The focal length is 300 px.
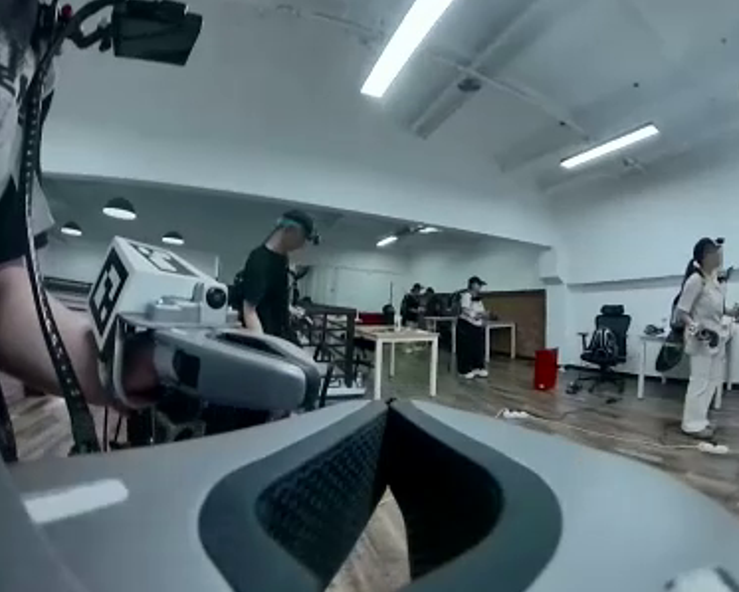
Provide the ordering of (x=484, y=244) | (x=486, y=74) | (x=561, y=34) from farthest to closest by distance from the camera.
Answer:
(x=484, y=244), (x=486, y=74), (x=561, y=34)

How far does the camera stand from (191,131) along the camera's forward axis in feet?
8.97

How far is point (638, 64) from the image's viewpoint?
69.93 inches

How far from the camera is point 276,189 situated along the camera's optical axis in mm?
3066

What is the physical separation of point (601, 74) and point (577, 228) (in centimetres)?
292.4

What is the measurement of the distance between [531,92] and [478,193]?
1.65 m

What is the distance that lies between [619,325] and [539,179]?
2.84m

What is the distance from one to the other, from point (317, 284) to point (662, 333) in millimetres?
5006

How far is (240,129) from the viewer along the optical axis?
2.89 metres

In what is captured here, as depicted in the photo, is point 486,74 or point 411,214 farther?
point 411,214

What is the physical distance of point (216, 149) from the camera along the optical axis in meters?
2.84

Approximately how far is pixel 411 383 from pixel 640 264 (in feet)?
12.68

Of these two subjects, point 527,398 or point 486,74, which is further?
point 527,398

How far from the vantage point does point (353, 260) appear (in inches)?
208.68

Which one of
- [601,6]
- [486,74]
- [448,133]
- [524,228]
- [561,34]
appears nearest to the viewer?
[601,6]

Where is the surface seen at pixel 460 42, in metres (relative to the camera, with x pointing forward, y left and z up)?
(2.209, -0.866, 2.469)

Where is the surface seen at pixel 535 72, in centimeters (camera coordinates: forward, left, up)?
(235.7, -177.1, 236.7)

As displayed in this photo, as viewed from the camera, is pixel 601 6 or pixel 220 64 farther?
pixel 220 64

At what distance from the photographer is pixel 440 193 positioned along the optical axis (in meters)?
3.81

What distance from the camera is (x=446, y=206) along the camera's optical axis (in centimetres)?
383.6

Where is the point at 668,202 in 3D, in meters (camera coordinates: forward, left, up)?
(2.926, -4.256, 1.192)

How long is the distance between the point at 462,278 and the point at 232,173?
180.96 inches

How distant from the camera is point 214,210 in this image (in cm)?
467.6
